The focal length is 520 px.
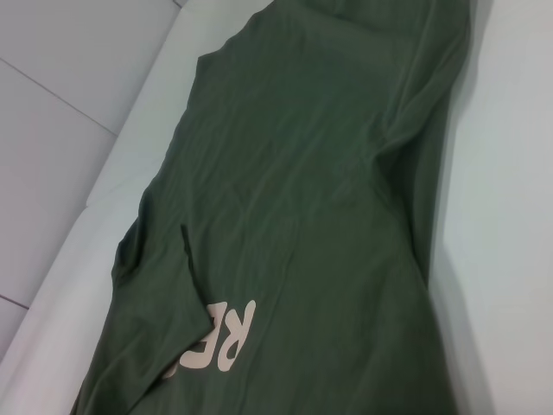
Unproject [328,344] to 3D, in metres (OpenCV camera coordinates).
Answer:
(0.026, 0.076, 0.295)

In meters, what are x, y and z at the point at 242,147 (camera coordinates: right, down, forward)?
(-0.041, -0.065, 0.543)

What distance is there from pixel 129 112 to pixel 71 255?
0.39 meters

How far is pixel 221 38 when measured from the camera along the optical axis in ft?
2.82

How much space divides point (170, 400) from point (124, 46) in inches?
37.04

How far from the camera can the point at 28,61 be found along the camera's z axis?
1.02m

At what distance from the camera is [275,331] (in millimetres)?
339

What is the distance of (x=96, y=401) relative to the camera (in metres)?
0.43

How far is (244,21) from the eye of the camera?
815mm

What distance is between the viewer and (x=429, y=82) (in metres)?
0.34

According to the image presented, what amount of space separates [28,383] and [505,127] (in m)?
0.66

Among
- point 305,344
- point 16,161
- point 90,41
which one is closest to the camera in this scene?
point 305,344

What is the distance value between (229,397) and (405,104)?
0.726 feet

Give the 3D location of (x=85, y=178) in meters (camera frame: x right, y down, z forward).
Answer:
(-0.383, -0.061, 1.032)

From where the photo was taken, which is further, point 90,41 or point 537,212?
point 90,41

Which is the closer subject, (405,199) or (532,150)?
(532,150)

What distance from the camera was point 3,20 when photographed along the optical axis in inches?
39.53

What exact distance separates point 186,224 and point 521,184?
0.36m

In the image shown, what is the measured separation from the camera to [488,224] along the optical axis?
265 millimetres

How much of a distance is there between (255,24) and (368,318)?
53.9 centimetres

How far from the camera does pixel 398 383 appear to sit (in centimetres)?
24.7

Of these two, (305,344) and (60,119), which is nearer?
(305,344)

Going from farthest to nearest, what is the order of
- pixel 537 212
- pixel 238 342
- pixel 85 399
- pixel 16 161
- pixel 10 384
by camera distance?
pixel 16 161 > pixel 10 384 > pixel 85 399 > pixel 238 342 > pixel 537 212
